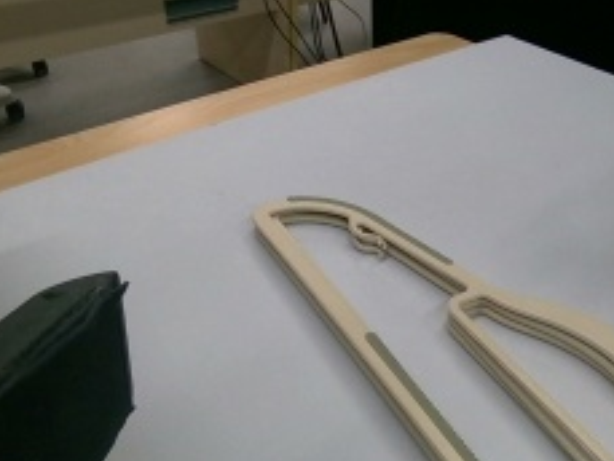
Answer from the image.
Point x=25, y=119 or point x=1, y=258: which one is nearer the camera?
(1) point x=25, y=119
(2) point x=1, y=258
2
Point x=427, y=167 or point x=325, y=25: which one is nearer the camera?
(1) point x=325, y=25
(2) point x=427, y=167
2
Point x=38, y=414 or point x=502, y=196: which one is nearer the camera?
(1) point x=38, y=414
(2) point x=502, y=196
1
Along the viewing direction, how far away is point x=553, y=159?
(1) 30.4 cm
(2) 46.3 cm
2
